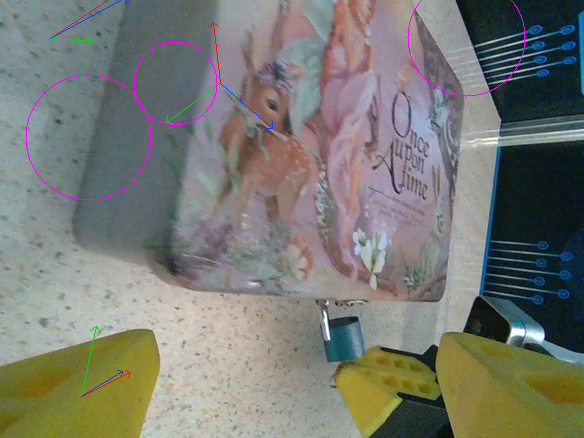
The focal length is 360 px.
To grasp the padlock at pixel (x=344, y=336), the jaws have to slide right.
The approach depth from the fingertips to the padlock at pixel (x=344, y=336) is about 9.6 cm.
